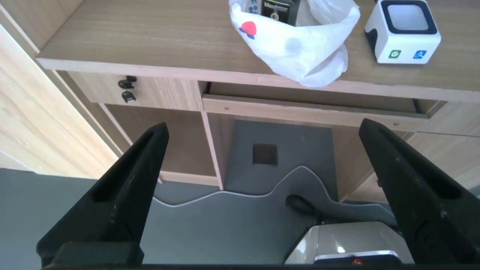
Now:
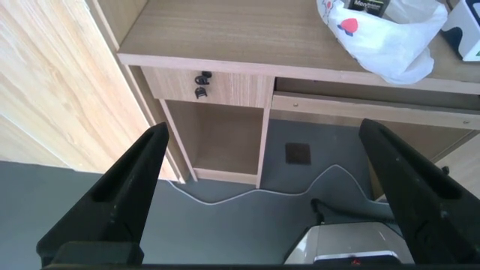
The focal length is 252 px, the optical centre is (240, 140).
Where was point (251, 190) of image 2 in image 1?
[215, 191]
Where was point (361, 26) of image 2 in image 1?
[260, 29]
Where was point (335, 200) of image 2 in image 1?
[298, 201]
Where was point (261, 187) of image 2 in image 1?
[225, 189]
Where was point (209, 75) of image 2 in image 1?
[134, 79]
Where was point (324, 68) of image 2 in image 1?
[239, 71]
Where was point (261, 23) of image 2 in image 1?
[188, 26]
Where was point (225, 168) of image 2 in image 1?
[185, 170]
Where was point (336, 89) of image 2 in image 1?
[265, 91]
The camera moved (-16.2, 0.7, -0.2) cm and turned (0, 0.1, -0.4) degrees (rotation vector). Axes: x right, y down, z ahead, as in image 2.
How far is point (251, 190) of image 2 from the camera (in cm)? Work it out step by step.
In image 1: (215, 191)
Lens distortion: small
With the camera's turn undone = (215, 191) rotated by (0, -0.1, 0.4) degrees = (214, 191)
Parallax in x = 214 - 251 = -37 px
Pixels from centre = 214 - 240 = -26 px
Depth = (focal length × move right - pixels from centre × move ahead) / parallax = (252 × (-16.2) - (-26) × (-0.2)) / (-37) = (-4082.4 - 5.2) / (-37) = -4087.6 / (-37) = 110.5 cm
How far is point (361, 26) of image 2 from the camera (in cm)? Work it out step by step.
In image 1: (260, 29)
Lens distortion: small
With the camera's turn undone = (260, 29) rotated by (0, -0.1, 0.4) degrees = (260, 29)
Parallax in x = 260 - 361 = -101 px
Pixels from centre = 260 - 240 = 20 px
Depth = (focal length × move right - pixels from centre × move ahead) / parallax = (252 × (-16.2) - 20 × (-0.2)) / (-101) = (-4082.4 - (-4)) / (-101) = -4078.4 / (-101) = 40.4 cm
